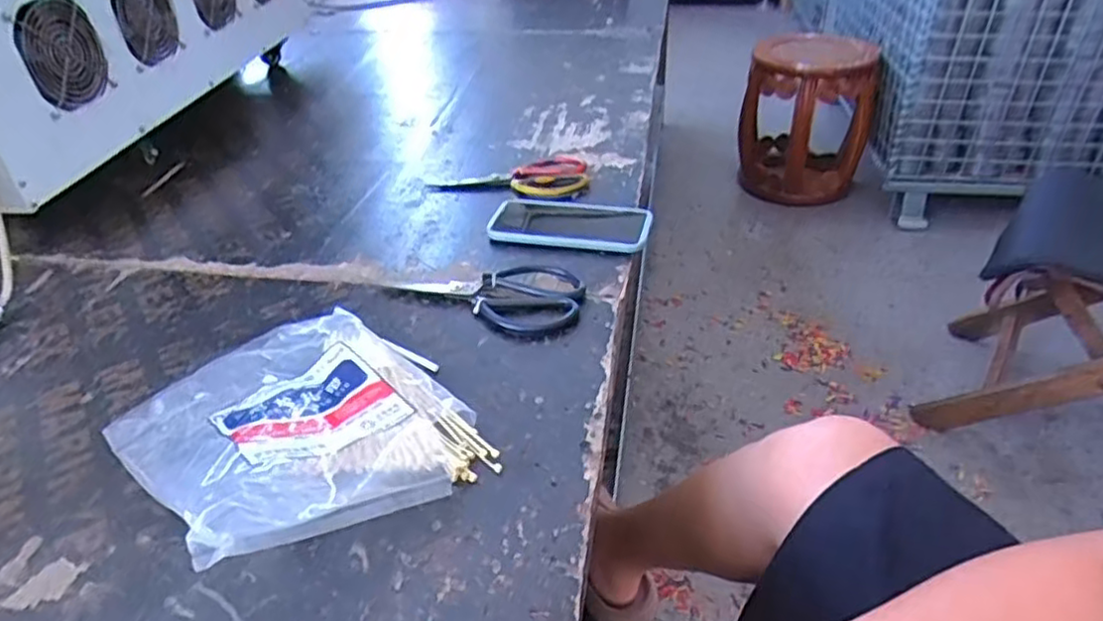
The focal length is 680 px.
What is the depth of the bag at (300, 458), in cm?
49.2
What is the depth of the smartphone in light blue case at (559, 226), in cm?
74.1
